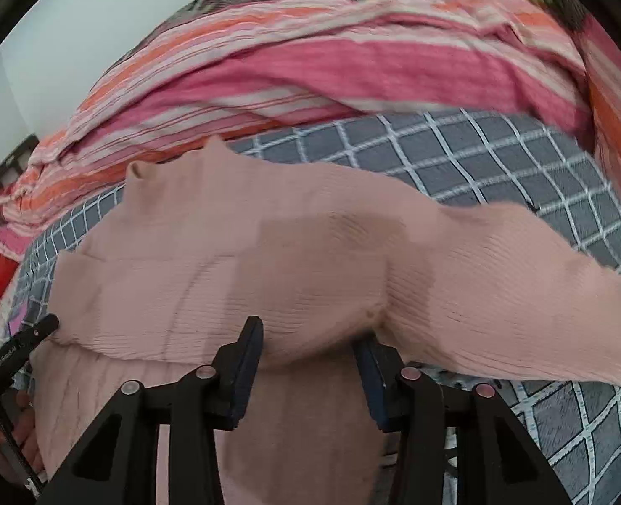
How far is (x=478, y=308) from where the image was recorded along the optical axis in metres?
0.107

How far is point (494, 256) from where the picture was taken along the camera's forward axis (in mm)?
116

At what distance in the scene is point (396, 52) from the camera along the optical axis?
196 millimetres

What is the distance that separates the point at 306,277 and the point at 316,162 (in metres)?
0.120

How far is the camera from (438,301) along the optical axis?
0.385 feet

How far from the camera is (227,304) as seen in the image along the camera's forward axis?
148 mm

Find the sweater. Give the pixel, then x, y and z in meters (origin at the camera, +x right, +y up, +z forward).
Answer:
(260, 266), at (-0.032, -0.009, 0.162)

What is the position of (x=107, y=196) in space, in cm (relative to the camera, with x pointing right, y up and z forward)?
(-28.2, 8.0, 27.5)

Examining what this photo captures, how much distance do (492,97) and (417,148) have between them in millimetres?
133

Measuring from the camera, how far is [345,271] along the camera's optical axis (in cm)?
14.4

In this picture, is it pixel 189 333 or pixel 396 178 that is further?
pixel 396 178

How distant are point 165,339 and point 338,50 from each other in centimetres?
29.7

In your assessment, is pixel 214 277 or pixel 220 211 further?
pixel 220 211

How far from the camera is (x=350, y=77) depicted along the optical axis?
218mm

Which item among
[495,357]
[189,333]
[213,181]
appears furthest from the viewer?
[213,181]

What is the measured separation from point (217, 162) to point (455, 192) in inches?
8.49

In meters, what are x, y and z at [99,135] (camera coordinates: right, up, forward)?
(-0.337, 0.192, 0.282)

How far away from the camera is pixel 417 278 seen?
130 millimetres
